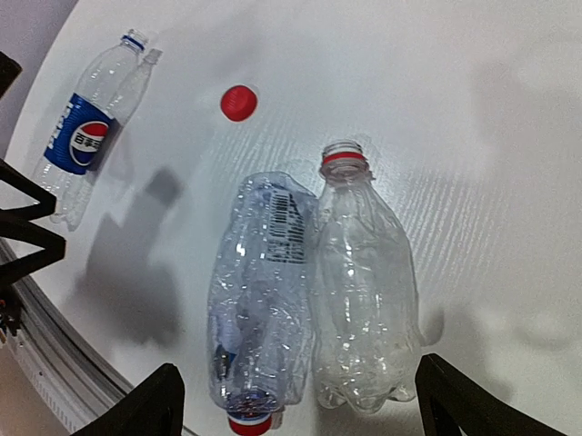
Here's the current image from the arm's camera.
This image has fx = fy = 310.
depth to the Pepsi bottle near x=86, y=136	28.7 centimeters
line length the loose red cap near x=238, y=103 to the crumpled bottle near x=264, y=291	16.5 centimeters
the surface at x=261, y=117 range from camera	25.2 centimeters
